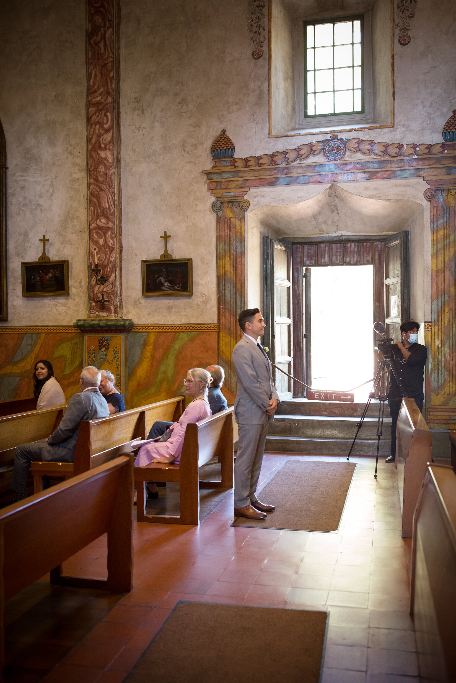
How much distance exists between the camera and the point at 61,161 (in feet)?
28.9

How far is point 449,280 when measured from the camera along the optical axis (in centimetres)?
754

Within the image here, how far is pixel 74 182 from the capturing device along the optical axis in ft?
28.8

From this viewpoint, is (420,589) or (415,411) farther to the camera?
(415,411)

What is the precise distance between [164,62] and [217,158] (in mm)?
1642

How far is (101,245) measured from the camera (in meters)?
8.60

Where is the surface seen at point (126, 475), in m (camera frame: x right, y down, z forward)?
(-0.62, 0.82, 3.64)

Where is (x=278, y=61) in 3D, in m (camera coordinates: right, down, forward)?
(0.71, -3.97, 8.36)

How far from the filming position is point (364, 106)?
8484 mm

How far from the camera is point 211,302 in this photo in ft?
27.5

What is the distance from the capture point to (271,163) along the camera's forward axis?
8.15 meters

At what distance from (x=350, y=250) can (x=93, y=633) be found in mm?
7895

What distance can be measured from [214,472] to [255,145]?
14.8 feet

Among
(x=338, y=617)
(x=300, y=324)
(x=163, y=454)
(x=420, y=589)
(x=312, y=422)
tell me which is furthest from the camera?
(x=300, y=324)

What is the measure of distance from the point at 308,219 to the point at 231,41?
2.70 metres

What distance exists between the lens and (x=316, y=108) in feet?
28.7

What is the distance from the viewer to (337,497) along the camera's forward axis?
220 inches

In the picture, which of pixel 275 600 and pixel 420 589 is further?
pixel 275 600

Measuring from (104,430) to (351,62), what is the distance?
6.61 m

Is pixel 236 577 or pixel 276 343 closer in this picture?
pixel 236 577

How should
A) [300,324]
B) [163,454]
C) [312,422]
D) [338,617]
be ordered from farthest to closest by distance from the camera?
1. [300,324]
2. [312,422]
3. [163,454]
4. [338,617]

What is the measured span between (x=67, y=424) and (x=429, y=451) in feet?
9.53

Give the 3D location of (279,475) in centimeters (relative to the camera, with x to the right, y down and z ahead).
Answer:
(56, 148, 652)
